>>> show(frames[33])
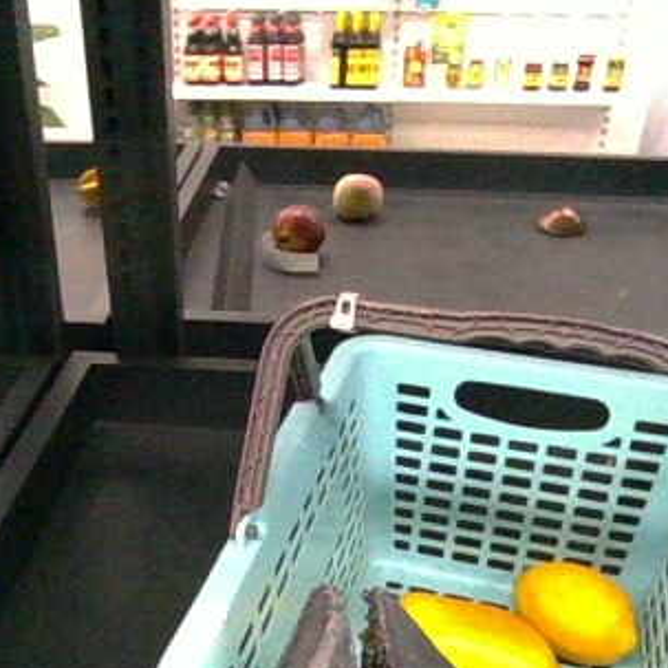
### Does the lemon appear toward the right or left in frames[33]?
Right

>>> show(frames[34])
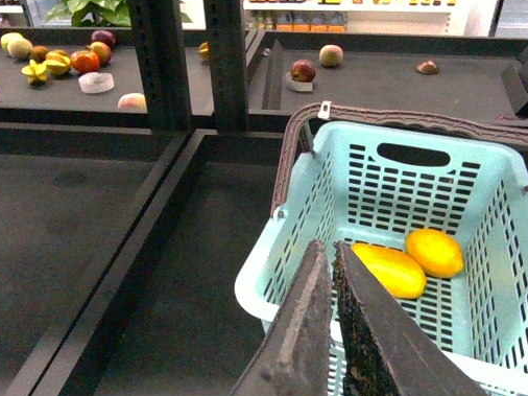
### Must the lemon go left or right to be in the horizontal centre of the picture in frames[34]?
Left

